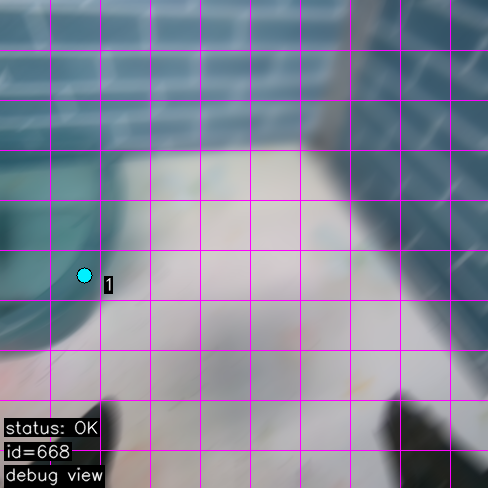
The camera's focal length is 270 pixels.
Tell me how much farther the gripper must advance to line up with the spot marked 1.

Approx. 0.120 meters

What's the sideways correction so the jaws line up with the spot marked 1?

Left 0.123 meters

